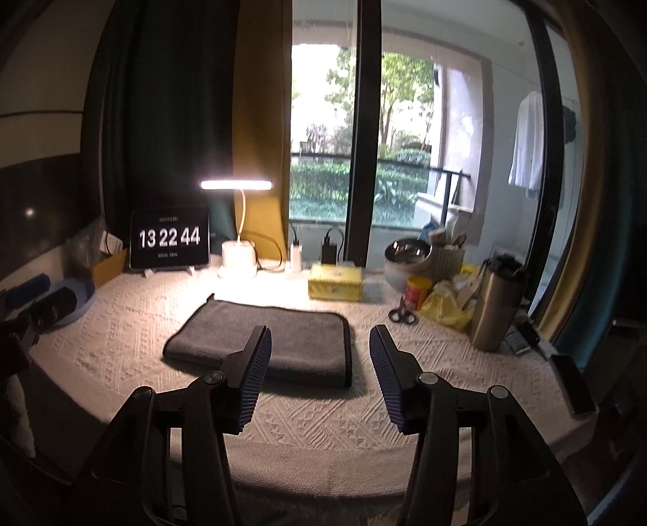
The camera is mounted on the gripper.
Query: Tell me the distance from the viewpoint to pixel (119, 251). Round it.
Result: 56 centimetres.
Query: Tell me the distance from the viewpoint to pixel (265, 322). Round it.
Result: 45 centimetres.
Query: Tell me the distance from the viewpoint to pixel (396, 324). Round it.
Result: 47 centimetres.
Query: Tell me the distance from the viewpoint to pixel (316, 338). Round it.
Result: 41 centimetres.
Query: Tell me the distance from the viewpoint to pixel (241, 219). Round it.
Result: 65 centimetres.
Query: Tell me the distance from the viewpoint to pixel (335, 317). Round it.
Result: 48 centimetres.
